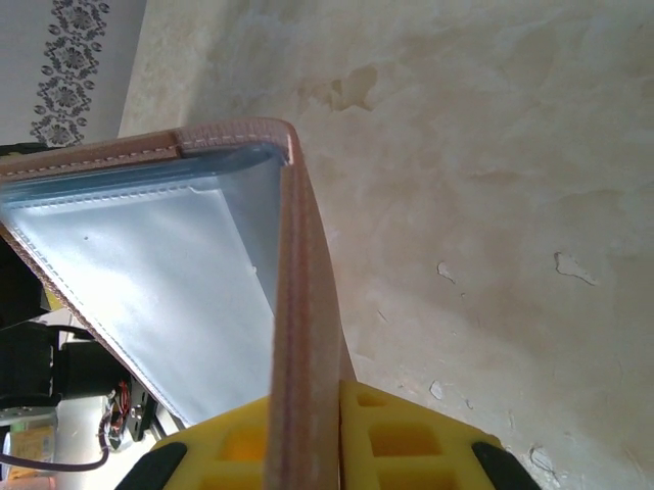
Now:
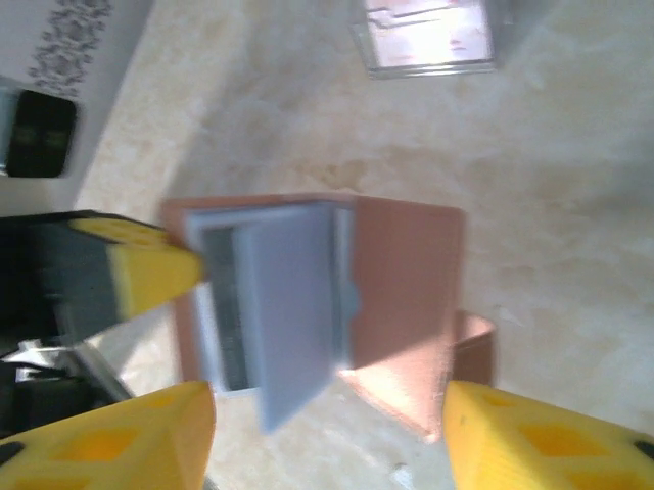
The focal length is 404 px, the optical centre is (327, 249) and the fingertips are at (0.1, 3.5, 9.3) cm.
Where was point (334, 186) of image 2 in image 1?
[340, 106]
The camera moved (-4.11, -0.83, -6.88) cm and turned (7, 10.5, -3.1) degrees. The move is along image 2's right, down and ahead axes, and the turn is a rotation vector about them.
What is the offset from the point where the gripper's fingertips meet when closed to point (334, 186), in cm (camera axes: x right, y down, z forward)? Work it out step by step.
Same point in image 1: (340, 106)
Lens distortion: small
With the camera's turn undone = (340, 106) rotated by (-7, -10.5, 3.1) degrees = (273, 157)
Disparity in x = 273 − 334 = -61 px
Pixels from centre = 273 − 327 = -54 px
Depth = (focal length × move right − pixels from centre × move ahead) ÷ disparity = (404 × (-4.11) − (-54) × (-6.88)) ÷ (-61) = (-1660.44 − 371.52) ÷ (-61) = -2031.96 ÷ (-61) = 33.3 cm
Right of the camera = (x − centre x) × depth ÷ focal length = (334 − 327) × 33.3 ÷ 404 = 0.6 cm
Down from the camera = (y − centre y) × depth ÷ focal length = (186 − 249) × 33.3 ÷ 404 = -5.2 cm
Offset = (right, down, depth) − fingertips = (0.6, -5.2, 33.3) − (0.1, 3.5, 9.3) = (0.5, -8.7, 24.0) cm
If I closed now, would that point be between the fingertips? no
